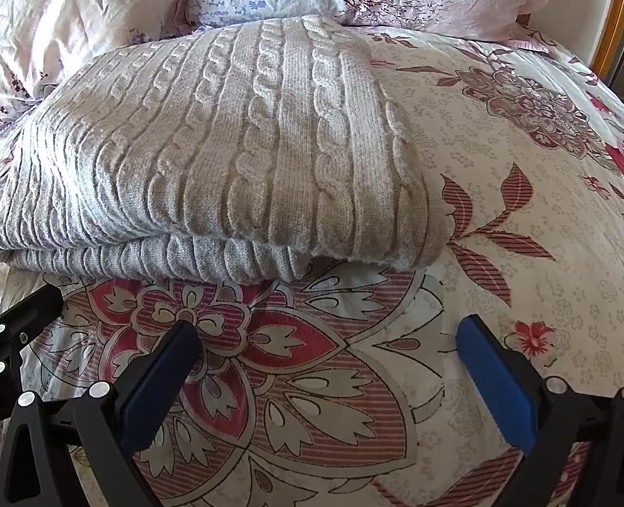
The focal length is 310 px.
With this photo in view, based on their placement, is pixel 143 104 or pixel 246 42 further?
pixel 246 42

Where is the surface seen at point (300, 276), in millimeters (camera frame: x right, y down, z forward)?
(-4, 8, 113)

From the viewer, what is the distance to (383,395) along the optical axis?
3.87 inches

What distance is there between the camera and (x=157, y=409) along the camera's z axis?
75 mm

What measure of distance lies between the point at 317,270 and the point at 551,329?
0.105 metres

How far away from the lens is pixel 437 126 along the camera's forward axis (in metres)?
0.167

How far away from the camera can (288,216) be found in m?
0.089

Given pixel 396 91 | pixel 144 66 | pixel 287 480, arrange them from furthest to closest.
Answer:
1. pixel 396 91
2. pixel 144 66
3. pixel 287 480

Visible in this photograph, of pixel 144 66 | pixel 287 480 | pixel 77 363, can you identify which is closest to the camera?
pixel 287 480

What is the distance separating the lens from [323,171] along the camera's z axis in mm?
94

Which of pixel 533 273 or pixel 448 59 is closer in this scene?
pixel 533 273

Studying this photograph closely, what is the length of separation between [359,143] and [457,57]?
235 millimetres

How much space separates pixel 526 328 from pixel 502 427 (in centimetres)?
5.1

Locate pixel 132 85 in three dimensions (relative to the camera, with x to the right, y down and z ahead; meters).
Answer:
(-0.099, -0.088, 0.128)

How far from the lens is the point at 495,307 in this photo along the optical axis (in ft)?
0.351

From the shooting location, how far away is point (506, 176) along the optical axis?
144 mm

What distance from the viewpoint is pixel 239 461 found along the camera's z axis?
8.8 cm

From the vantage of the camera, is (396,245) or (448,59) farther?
(448,59)

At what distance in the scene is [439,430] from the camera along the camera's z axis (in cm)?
8.9

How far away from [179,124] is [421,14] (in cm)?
28.9

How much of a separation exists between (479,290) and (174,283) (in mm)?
129

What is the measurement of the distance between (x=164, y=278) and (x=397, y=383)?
4.04 inches

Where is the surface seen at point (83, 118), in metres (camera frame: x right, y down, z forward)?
(-0.110, -0.061, 0.107)
